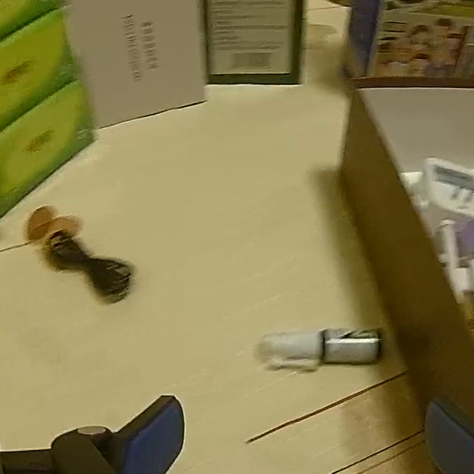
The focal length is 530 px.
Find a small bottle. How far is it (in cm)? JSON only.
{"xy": [329, 347], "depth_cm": 37.9}
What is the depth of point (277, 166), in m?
0.52
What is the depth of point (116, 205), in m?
0.47
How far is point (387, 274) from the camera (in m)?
0.40
